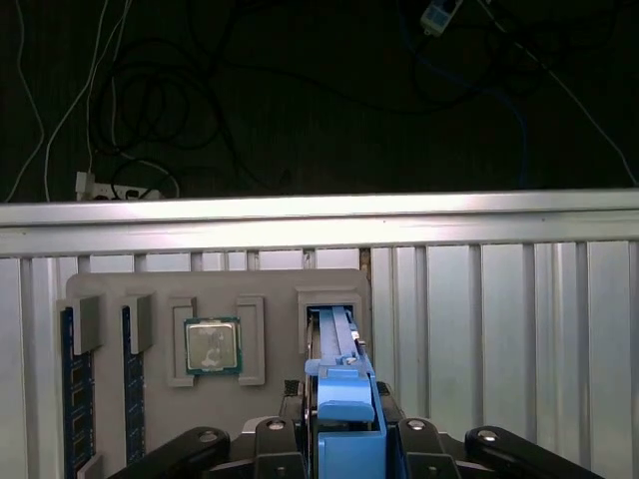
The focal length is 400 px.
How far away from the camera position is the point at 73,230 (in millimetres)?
276

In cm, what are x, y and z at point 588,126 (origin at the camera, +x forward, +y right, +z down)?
(112.1, 77.2, -34.0)

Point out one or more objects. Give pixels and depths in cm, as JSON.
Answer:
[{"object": "disk", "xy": [334, 334], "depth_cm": 18.6}, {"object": "ribbed aluminium table", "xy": [499, 319], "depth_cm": 28.6}, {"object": "processor chip", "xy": [212, 345], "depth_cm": 26.0}, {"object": "grey holder tray", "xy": [271, 284], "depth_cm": 27.5}]

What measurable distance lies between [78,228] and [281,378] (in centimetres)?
17.8

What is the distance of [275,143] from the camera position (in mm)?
1095

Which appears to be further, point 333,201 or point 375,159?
point 375,159

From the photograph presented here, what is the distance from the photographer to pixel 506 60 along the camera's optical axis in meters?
1.107

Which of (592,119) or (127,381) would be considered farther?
(592,119)

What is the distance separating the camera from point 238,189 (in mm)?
1095

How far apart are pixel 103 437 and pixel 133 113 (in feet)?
3.382

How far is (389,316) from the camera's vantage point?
285 millimetres

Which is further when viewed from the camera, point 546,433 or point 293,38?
point 293,38

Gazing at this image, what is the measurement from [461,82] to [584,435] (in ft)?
3.393

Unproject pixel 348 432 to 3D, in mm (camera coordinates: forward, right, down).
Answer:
(111, 8, 53)

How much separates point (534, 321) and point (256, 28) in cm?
108.3

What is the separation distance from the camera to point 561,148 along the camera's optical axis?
3.673 ft

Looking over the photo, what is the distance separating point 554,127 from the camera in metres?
1.118

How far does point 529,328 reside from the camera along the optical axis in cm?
28.7
